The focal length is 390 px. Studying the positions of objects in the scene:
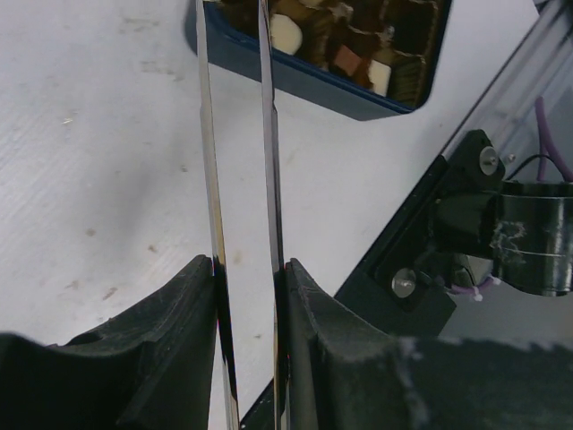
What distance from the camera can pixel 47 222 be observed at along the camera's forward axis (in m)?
0.239

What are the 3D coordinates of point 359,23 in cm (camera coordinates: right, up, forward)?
(5.6, 14.8, 30.4)

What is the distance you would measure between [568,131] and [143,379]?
0.599m

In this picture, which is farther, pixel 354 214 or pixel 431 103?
pixel 431 103

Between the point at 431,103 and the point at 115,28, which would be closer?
the point at 115,28

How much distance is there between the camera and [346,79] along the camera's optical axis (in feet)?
0.979

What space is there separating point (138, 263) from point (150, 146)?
8.3 centimetres

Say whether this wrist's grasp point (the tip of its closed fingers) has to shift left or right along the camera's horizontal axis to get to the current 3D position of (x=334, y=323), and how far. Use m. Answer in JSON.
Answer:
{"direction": "right", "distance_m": 0.025}

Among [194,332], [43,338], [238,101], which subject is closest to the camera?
[194,332]

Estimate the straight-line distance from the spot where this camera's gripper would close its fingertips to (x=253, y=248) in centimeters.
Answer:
16.4

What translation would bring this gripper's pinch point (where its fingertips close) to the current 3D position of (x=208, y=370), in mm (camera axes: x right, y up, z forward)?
(-8, -26, -38)

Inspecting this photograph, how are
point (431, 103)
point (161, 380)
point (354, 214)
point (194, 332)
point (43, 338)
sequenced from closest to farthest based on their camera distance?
point (161, 380) → point (194, 332) → point (43, 338) → point (354, 214) → point (431, 103)

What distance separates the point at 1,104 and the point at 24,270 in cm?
10.4

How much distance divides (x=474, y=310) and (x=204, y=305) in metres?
0.430

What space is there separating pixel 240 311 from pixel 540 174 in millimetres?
403

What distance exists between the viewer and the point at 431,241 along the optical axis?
1.288 feet

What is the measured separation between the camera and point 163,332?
74 mm

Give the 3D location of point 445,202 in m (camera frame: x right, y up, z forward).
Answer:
(0.151, 0.012, 0.379)

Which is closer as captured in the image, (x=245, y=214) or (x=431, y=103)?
(x=245, y=214)

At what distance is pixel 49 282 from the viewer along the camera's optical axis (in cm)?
24.3

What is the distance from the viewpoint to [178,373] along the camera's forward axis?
7.6cm

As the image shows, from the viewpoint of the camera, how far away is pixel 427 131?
0.391 metres

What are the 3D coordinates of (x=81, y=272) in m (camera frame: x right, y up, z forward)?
(-0.139, -0.039, 0.252)

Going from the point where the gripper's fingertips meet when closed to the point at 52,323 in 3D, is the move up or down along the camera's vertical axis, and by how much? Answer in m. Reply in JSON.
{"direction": "down", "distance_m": 0.054}

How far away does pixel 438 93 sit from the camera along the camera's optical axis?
392mm

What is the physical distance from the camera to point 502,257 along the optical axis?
0.987ft

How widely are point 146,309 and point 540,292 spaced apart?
0.294 metres
